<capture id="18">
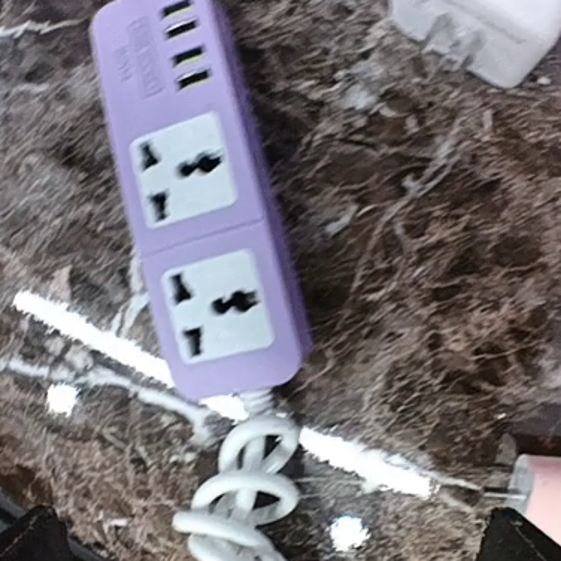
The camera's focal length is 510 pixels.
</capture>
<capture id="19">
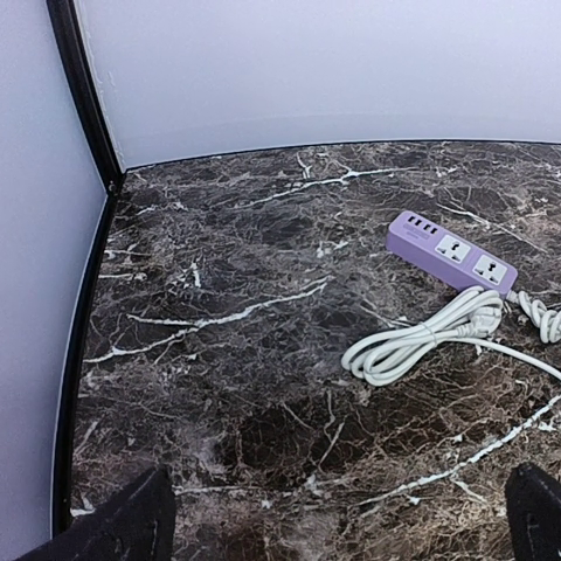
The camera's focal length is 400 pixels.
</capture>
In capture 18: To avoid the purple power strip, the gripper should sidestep right.
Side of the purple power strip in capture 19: right.
